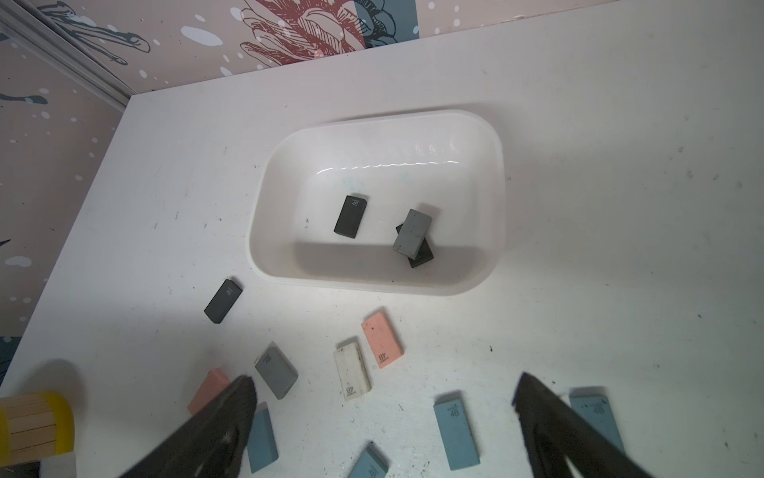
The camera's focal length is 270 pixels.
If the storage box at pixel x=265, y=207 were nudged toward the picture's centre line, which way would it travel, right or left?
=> right
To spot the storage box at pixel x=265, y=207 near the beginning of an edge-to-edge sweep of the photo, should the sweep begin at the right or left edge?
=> left
